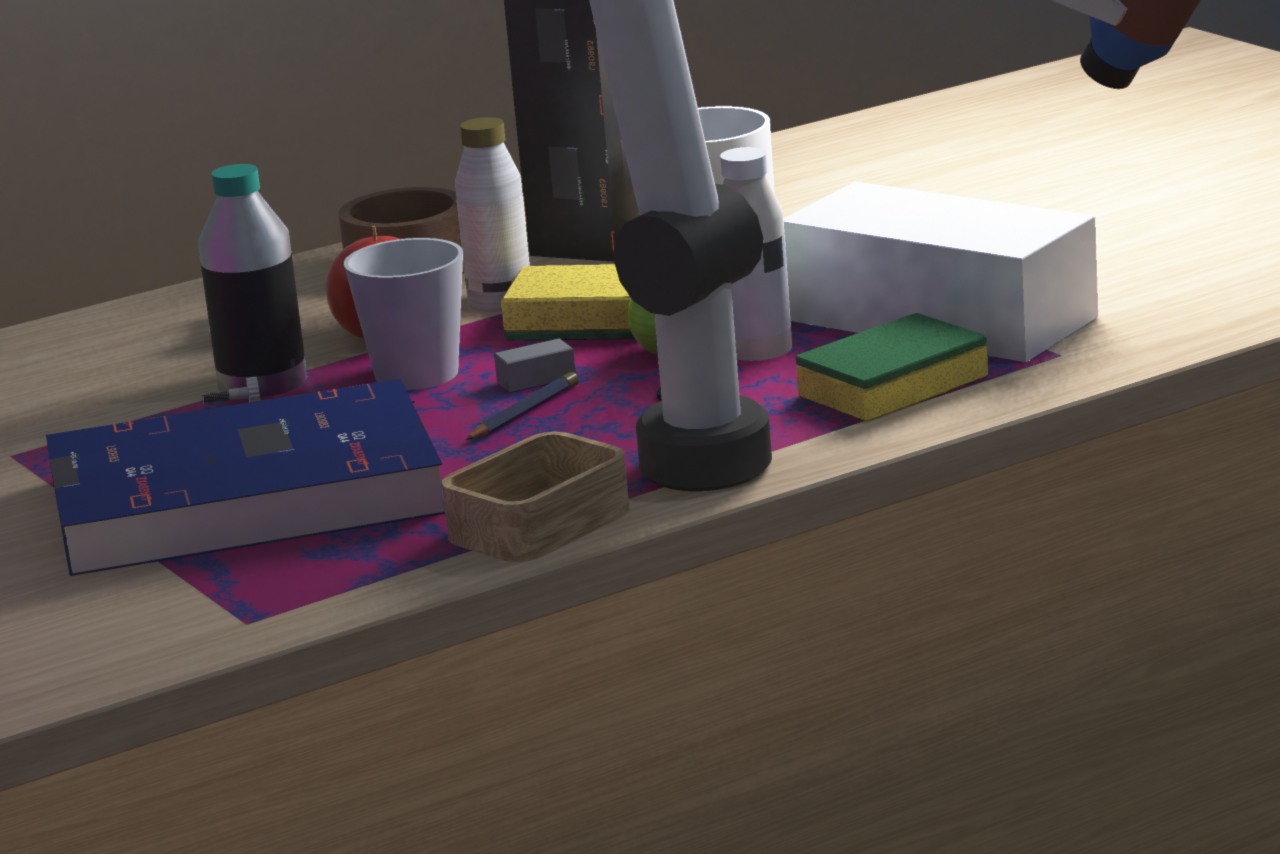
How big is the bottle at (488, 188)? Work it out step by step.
Real size ≈ 13.6 cm
Edges: (481, 118), (501, 311)
Size in the image = √((501 - 481)² + (311 - 118)²) = 194 px
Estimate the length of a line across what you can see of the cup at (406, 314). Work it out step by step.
Real size ≈ 6.6 cm
Edges: (358, 314), (459, 314)
Size in the image = 459 - 358 = 101 px
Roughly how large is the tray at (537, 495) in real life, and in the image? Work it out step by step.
Real size ≈ 11.3 cm
Edges: (448, 537), (623, 456)
Size in the image = √((623 - 448)² + (537 - 456)²) = 193 px
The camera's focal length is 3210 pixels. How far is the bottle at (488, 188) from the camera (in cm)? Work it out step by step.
Distance = focal length · real size / size in the image = 3210 · 13.6 / 194 = 225.0 cm
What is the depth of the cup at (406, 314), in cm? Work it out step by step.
Distance = focal length · real size / size in the image = 3210 · 6.6 / 101 = 209.8 cm
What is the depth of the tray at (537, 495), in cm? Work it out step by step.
Distance = focal length · real size / size in the image = 3210 · 11.3 / 193 = 187.9 cm
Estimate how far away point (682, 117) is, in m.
1.857
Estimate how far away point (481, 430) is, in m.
2.018
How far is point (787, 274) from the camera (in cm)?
216.3
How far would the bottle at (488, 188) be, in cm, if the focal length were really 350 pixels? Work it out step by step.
Distance = focal length · real size / size in the image = 350 · 13.6 / 194 = 24.5 cm
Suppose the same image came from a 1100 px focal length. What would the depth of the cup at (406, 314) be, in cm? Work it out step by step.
Distance = focal length · real size / size in the image = 1100 · 6.6 / 101 = 71.9 cm
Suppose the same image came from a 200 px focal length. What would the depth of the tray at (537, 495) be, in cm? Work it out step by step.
Distance = focal length · real size / size in the image = 200 · 11.3 / 193 = 11.7 cm
